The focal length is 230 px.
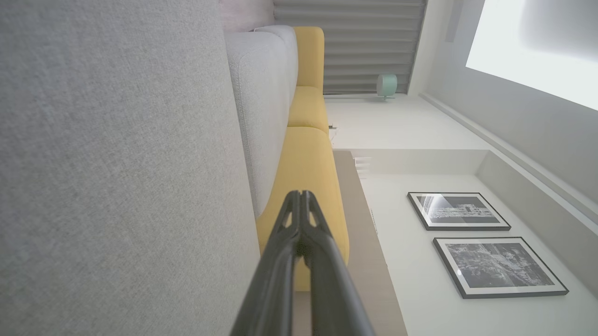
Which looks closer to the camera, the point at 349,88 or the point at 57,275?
the point at 57,275

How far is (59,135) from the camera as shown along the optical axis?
0.372 feet

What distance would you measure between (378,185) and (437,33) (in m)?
2.654

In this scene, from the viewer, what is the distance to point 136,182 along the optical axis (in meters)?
0.165

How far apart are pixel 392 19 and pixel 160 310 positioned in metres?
4.034

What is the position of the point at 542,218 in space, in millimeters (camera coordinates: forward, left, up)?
(1542, -1735, -289)

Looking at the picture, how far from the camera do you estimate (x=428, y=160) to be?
214.0cm

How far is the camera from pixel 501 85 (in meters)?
2.170

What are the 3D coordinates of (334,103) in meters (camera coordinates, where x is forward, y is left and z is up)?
(3.260, -0.504, 1.068)

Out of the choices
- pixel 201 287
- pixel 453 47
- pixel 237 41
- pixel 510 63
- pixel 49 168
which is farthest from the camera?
pixel 453 47

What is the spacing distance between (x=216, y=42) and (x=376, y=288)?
1.052 metres

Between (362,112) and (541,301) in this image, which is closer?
(541,301)

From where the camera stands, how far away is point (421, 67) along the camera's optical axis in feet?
11.147

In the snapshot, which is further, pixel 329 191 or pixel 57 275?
pixel 329 191

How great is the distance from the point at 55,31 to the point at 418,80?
418.1cm

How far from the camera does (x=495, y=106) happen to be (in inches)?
87.53

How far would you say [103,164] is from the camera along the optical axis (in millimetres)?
140

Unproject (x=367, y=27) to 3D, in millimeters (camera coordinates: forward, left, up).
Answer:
(3201, -976, 2147)

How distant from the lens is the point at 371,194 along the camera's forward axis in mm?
1971

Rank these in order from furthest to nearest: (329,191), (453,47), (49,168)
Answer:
1. (453,47)
2. (329,191)
3. (49,168)

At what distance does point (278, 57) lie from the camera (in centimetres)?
103.9

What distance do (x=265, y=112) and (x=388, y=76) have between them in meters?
2.924

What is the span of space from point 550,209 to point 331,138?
1.732 metres
